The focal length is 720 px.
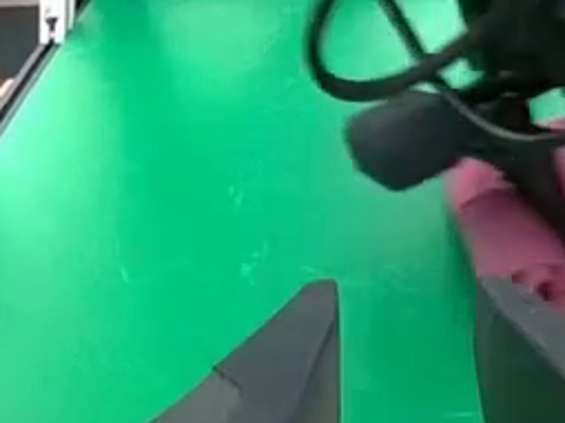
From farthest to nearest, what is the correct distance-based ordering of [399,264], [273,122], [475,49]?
[273,122]
[399,264]
[475,49]

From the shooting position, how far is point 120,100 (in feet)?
1.628

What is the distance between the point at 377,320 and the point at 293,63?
0.231 metres

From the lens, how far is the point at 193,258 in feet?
1.254

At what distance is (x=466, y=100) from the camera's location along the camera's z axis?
299 mm

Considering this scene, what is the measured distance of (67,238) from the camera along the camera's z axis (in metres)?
0.405

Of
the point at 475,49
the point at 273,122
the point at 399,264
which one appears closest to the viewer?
the point at 475,49

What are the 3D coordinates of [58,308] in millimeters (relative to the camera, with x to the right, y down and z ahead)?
(-111, 48, 368)

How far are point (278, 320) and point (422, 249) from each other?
0.284m

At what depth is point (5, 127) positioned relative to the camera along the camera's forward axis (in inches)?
19.29

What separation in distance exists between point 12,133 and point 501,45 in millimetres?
334

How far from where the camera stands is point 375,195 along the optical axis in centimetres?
39.9

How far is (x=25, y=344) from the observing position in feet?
1.164

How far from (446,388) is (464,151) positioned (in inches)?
4.02

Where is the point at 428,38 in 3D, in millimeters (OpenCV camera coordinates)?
(105, -124, 508)

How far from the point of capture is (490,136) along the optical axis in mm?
292

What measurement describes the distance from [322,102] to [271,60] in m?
0.066

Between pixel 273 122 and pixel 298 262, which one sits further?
pixel 273 122

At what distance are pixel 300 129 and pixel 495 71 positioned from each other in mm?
174

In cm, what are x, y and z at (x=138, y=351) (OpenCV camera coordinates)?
(-6.6, 6.5, 34.3)

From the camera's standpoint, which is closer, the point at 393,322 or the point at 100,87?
the point at 393,322

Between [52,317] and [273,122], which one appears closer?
[52,317]

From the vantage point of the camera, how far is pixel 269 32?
0.540m
